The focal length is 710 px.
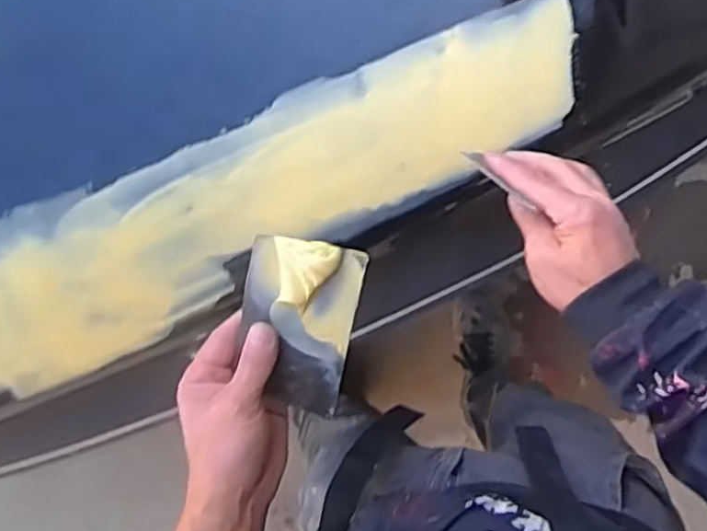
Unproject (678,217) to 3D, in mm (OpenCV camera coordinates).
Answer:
(607, -89, 1271)

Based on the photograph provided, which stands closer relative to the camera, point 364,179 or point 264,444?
point 264,444

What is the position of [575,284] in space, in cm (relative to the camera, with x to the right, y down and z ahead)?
(14.2, 1.2, 44.2)

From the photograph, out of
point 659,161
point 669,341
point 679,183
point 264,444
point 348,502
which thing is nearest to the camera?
point 669,341

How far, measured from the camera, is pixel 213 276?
0.62 m

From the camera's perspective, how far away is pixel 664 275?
1.27m

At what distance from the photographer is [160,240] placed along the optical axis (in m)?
0.60

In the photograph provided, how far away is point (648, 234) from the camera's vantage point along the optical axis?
1281 mm

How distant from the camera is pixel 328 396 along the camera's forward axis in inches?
19.23

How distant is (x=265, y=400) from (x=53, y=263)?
0.25 metres

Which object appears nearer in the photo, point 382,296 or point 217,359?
point 217,359

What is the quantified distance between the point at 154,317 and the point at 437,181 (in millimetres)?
267

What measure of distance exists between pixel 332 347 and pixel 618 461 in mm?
291

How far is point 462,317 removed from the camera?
1.27 m

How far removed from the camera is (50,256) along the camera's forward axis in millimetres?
608

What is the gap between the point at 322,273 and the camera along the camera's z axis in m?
0.45

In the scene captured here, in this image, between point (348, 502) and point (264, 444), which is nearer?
point (264, 444)

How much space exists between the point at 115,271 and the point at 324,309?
228 millimetres

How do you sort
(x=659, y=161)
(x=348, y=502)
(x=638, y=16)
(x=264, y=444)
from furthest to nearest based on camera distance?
(x=659, y=161) → (x=348, y=502) → (x=638, y=16) → (x=264, y=444)

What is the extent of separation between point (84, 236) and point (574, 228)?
394mm

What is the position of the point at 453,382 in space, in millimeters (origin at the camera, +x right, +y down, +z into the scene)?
(202, 232, 1413)

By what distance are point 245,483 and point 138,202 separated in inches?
10.04

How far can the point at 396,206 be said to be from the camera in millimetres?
592
